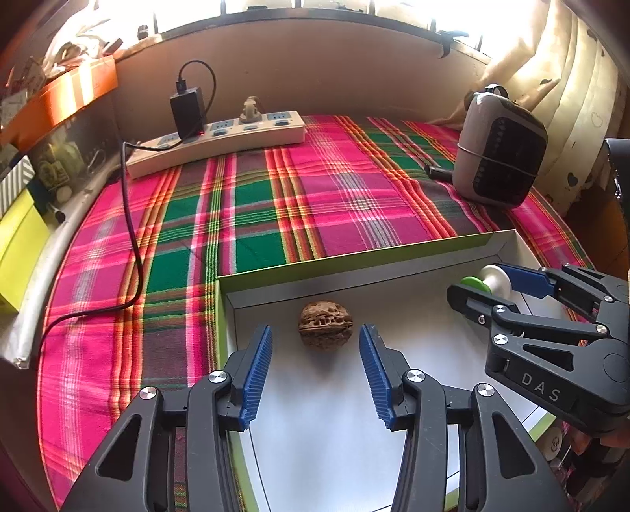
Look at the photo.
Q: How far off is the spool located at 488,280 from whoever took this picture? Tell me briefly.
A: It's about 133 millimetres away.
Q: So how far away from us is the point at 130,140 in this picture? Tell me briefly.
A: Its depth is about 352 millimetres.
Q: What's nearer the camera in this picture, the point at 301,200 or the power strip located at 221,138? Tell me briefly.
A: the point at 301,200
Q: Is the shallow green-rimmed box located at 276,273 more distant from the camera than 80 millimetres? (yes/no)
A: Yes.
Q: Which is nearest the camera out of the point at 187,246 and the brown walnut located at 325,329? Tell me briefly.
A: The brown walnut located at 325,329 is closest.
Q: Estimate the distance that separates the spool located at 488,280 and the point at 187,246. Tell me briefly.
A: roughly 228 millimetres
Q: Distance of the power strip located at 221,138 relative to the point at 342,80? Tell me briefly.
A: I get 283 millimetres.
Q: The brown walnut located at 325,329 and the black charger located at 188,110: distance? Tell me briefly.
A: Roughly 303 millimetres in a straight line.
